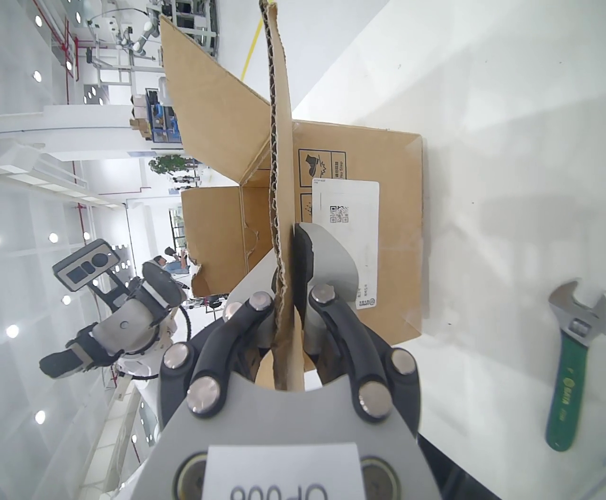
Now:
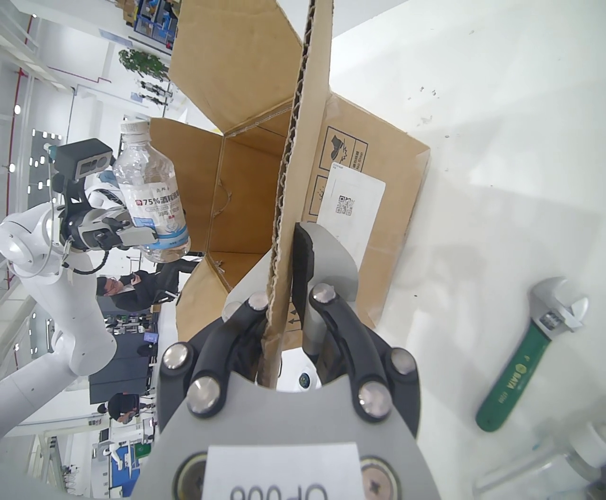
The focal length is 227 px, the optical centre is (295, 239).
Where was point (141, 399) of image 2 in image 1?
hidden
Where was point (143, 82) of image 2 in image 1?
[174, 178]
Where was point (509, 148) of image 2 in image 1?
[476, 162]
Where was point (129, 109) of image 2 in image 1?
[171, 203]
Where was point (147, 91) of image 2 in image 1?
[179, 183]
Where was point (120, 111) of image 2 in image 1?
[165, 207]
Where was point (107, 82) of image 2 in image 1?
[147, 188]
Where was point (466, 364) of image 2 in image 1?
[520, 386]
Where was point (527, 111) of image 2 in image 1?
[477, 122]
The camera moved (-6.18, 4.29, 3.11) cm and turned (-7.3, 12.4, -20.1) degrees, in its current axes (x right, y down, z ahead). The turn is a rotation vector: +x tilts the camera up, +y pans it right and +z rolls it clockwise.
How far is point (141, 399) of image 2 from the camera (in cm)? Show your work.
In image 1: hidden, so can't triangulate
Depth ≈ 459.2 cm
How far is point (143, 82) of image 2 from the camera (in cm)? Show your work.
In image 1: (174, 178)
Lens distortion: too large to triangulate
Depth ≈ 485.7 cm
